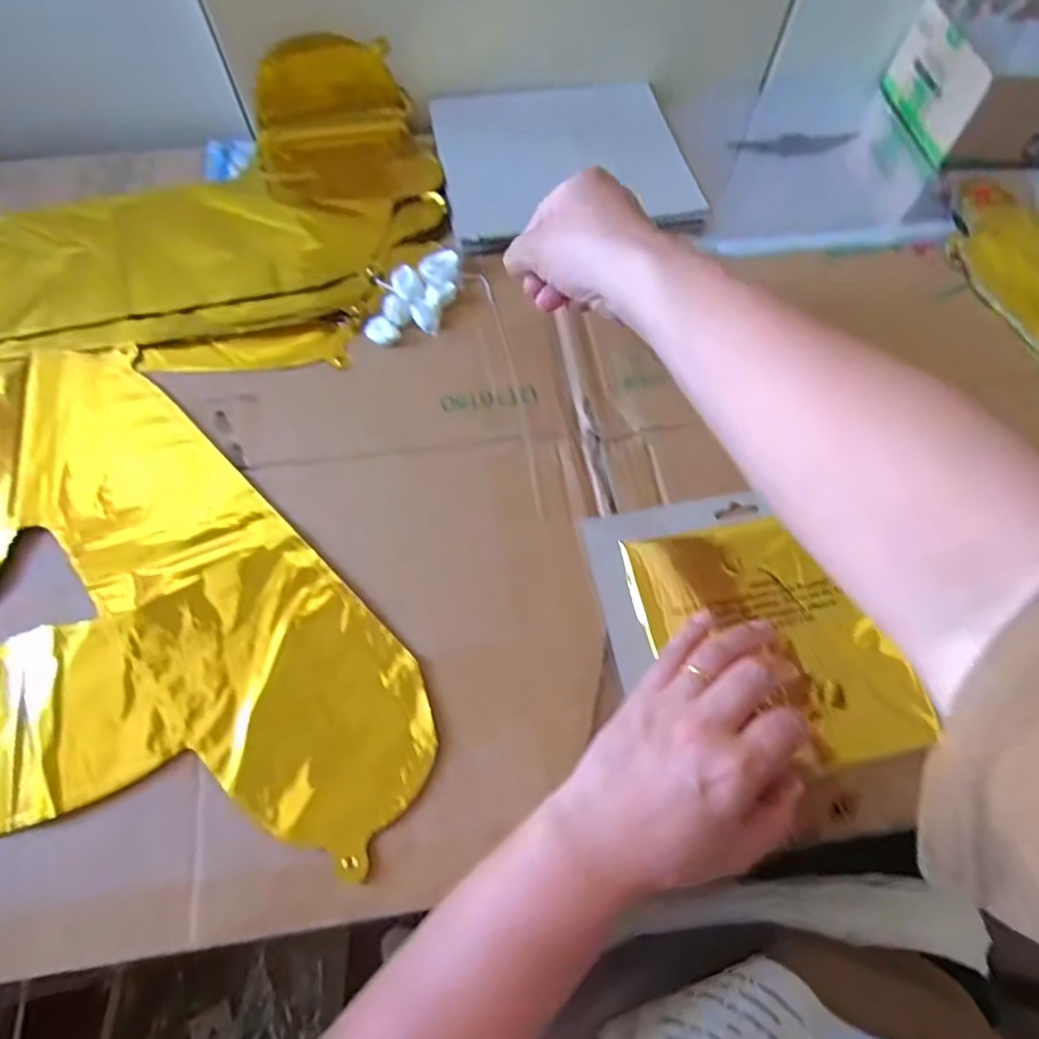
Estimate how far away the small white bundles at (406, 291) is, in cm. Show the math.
Edge pixels: (441, 249), (391, 346)
Actual size: about 7.8 cm
Apparent size = sqrt((441 - 391)^2 + (346 - 249)^2) = 109 px
Focal length: about 610 px
Depth = focal length * actual size / apparent size = 610 * 7.8 / 109 = 43.7 cm
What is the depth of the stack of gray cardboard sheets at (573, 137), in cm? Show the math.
Edge pixels: (445, 191), (686, 160)
Actual size: about 19.7 cm
Apparent size = sqrt((686 - 445)^2 + (191 - 160)^2) = 243 px
Depth = focal length * actual size / apparent size = 610 * 19.7 / 243 = 49.5 cm
